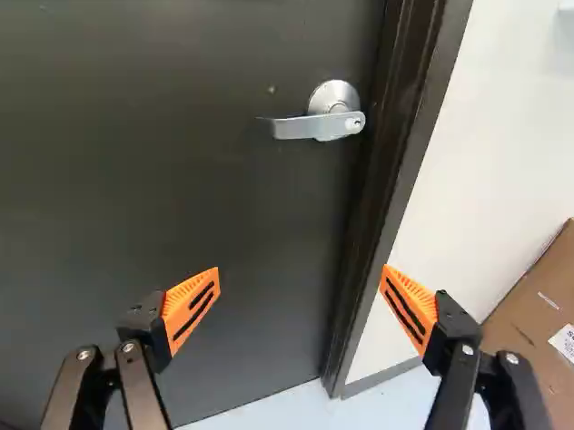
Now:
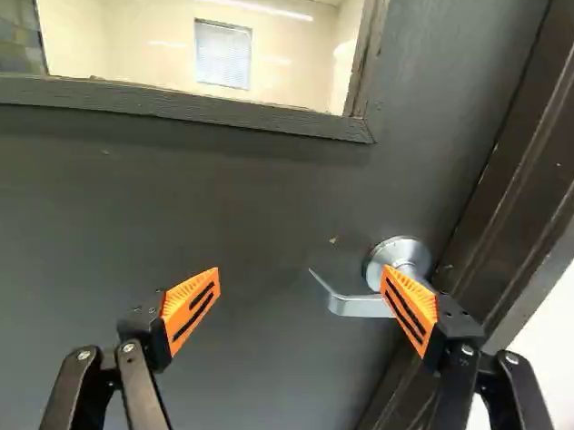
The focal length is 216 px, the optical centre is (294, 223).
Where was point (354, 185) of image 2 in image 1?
[278, 24]
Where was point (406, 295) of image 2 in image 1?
on the gripper
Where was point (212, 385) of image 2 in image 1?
[203, 260]
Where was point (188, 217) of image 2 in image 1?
[133, 74]
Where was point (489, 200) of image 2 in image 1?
[393, 25]
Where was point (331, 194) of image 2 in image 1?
[259, 36]
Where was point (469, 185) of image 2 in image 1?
[378, 18]
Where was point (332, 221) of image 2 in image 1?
[267, 67]
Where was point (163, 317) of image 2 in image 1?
on the gripper
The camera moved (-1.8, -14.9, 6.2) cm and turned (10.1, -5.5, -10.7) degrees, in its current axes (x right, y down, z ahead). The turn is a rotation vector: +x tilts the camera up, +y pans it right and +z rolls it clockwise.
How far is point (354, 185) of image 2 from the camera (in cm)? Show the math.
In image 1: (278, 24)
Lens distortion: small
With the camera's turn undone = (278, 24) rotated by (-10.1, 5.5, 10.7) degrees = (329, 86)
Shift in y = 86 - 185 = -99 px
Pixels from centre = 86 - 223 = -137 px
Depth = (focal length * move down - pixels from centre * move ahead) / shift = (216 * (-14.9) - (-137) * 6.2) / (-99) = (-3218.4 - (-849.4)) / (-99) = -2369 / (-99) = 23.9 cm
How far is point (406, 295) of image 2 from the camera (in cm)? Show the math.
In image 1: it moves with the camera, so can't triangulate
Depth ~ 14.0 cm
